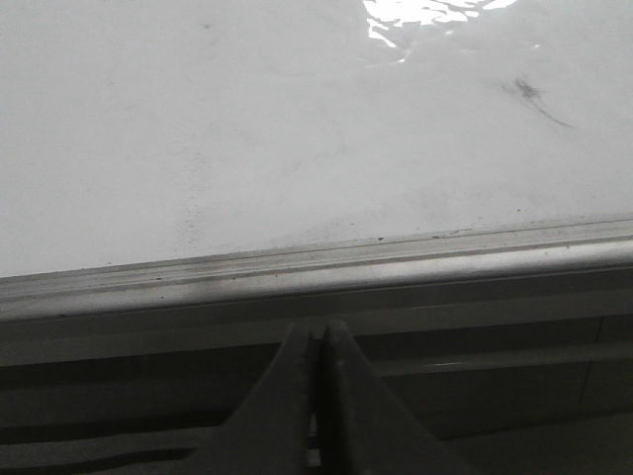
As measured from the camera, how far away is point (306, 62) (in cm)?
22.2

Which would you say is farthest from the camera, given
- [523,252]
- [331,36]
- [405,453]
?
[331,36]

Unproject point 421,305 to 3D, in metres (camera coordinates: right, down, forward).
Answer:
(0.045, 0.038, 0.211)

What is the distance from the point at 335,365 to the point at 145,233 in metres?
0.158

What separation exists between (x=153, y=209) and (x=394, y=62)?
0.417ft

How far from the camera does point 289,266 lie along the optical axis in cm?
21.3

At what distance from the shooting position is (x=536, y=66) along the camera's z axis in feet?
0.683

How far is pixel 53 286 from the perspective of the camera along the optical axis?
22.6cm

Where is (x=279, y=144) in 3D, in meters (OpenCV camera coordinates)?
(-0.017, -0.033, 0.220)

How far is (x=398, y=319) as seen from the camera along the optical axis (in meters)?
0.218

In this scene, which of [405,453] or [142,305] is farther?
[142,305]

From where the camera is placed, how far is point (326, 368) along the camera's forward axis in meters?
0.093

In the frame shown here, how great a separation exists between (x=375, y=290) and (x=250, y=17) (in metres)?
0.137

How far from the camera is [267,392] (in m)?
0.080

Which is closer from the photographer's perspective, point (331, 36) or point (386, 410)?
point (386, 410)

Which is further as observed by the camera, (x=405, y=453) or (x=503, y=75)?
(x=503, y=75)

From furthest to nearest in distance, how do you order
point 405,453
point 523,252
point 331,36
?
point 331,36
point 523,252
point 405,453

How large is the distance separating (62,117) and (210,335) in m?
0.125

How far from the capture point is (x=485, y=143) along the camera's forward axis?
0.682 feet

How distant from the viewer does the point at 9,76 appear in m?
0.239

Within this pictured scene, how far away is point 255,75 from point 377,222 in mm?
87

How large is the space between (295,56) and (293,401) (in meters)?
0.177

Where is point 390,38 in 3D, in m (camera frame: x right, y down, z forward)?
(0.032, -0.080, 0.218)
